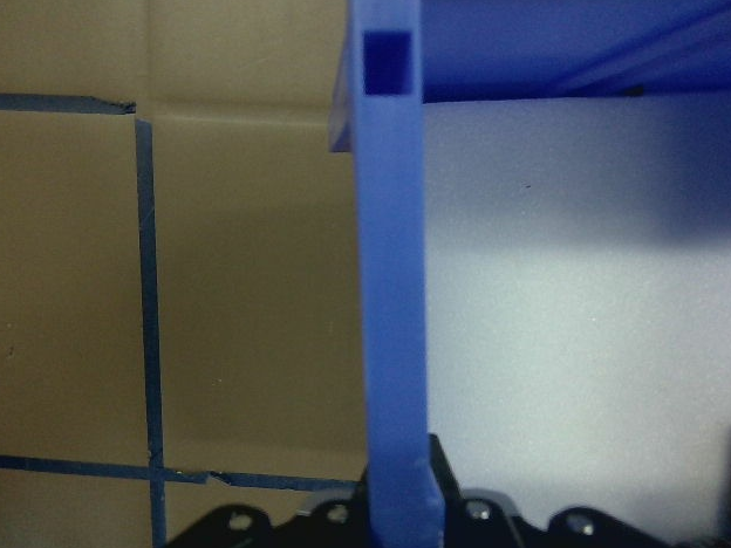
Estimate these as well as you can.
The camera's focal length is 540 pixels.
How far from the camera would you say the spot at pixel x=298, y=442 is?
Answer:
about 35.4 cm
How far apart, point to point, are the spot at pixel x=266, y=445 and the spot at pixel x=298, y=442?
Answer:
about 2.1 cm
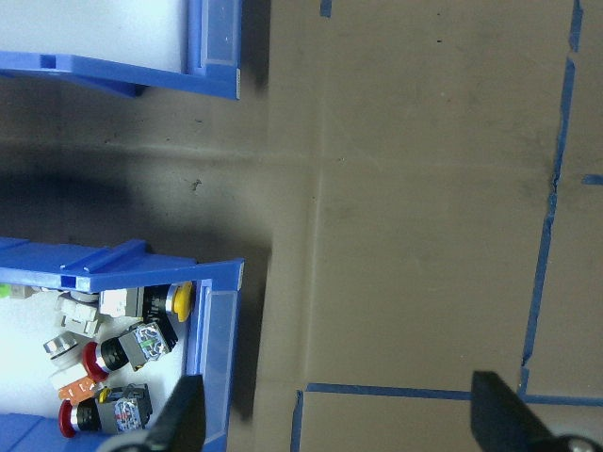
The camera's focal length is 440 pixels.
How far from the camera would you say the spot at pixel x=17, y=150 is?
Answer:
about 42.3 cm
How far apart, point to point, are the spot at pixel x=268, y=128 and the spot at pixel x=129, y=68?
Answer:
about 14.4 cm
